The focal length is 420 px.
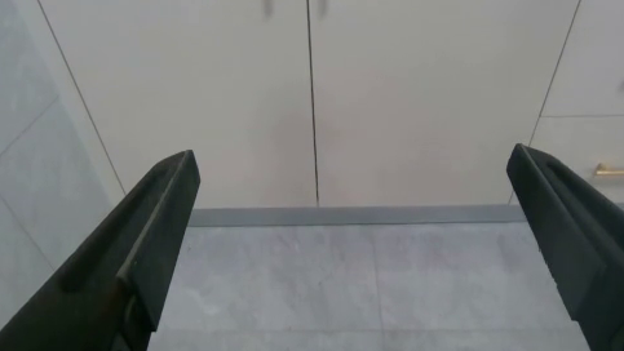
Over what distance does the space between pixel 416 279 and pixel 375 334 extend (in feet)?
0.539

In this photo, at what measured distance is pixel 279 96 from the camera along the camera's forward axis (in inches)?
29.64

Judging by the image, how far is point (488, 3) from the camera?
64.0cm

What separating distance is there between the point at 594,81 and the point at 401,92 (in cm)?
34.6

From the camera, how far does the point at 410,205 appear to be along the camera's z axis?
3.050 feet

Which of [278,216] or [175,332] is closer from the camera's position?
[175,332]

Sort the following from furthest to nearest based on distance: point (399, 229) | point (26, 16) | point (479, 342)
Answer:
point (399, 229)
point (479, 342)
point (26, 16)

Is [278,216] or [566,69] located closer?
[566,69]

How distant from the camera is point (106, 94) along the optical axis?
75.1cm

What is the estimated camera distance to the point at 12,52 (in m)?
0.642

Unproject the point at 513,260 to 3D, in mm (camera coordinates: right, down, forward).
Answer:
(458, 192, 937)

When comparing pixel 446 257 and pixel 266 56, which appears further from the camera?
pixel 446 257

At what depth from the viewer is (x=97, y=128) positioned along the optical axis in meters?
0.797

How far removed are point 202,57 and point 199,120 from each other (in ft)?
0.416

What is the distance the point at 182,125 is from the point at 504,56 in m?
0.580

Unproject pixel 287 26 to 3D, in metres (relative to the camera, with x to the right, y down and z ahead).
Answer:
(-0.038, -0.236, 0.671)

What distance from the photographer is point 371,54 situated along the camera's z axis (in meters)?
0.701

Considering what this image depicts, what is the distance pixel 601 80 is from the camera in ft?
2.388

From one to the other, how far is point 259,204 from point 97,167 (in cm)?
33.2

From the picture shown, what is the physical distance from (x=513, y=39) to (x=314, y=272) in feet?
1.978

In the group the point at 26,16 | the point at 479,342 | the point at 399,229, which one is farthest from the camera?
the point at 399,229

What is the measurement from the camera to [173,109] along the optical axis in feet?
2.527

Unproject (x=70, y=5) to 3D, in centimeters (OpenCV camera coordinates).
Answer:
(-36.8, -25.9, 65.2)
